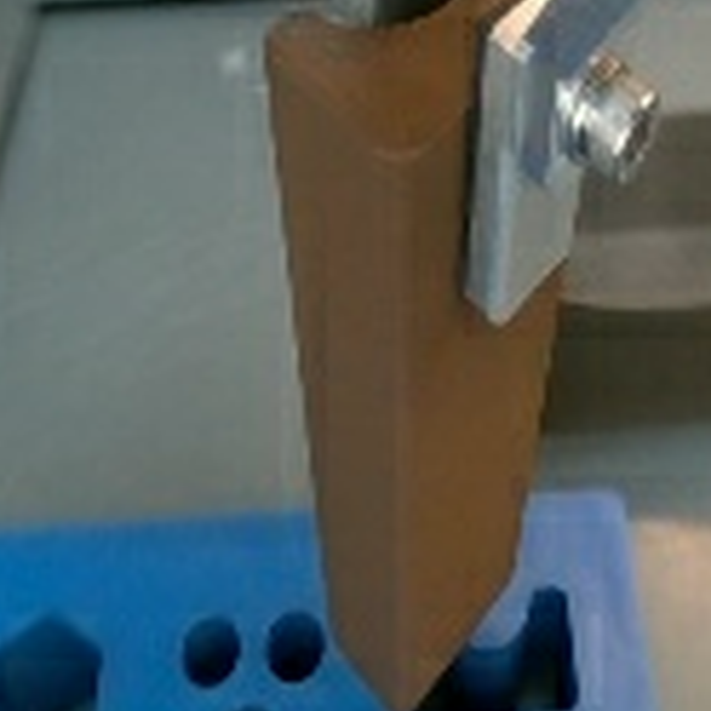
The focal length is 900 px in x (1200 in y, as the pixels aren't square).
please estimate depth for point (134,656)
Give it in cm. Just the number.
27.9
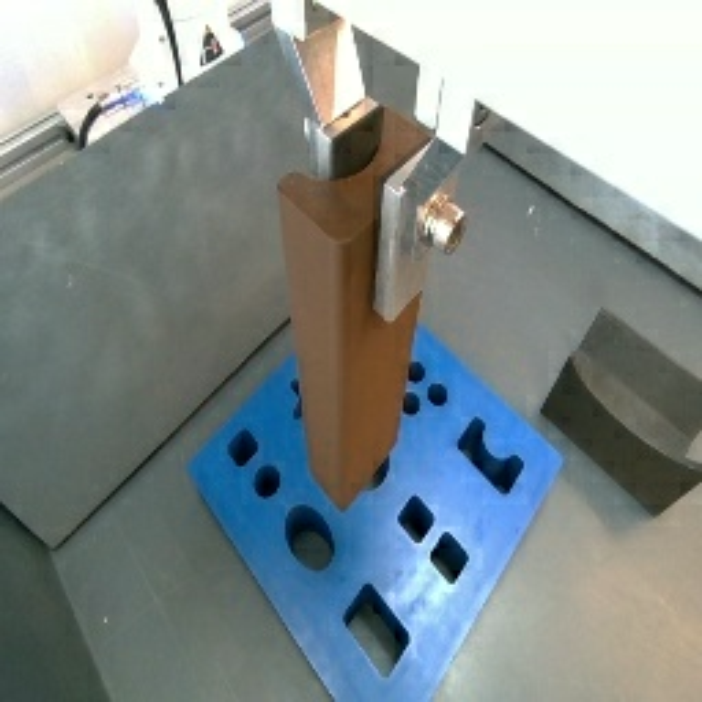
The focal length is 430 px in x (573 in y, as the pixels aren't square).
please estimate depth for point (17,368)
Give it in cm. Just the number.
31.7
